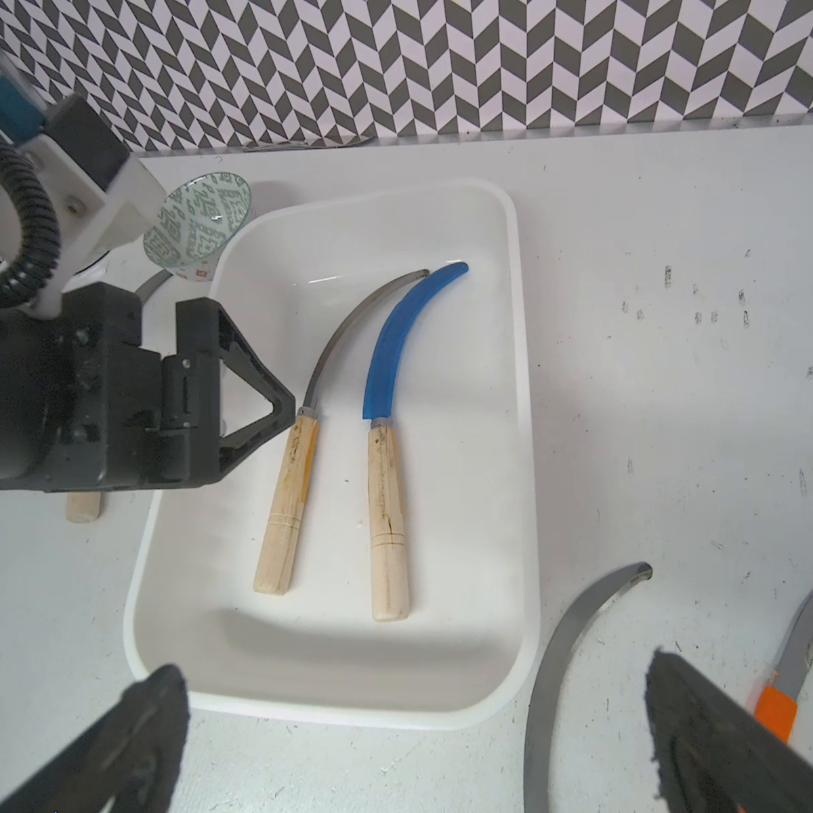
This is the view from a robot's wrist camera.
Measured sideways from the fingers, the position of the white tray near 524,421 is 8.3 cm right.
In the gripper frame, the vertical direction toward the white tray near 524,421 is down.
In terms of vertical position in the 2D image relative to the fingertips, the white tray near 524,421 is further up.
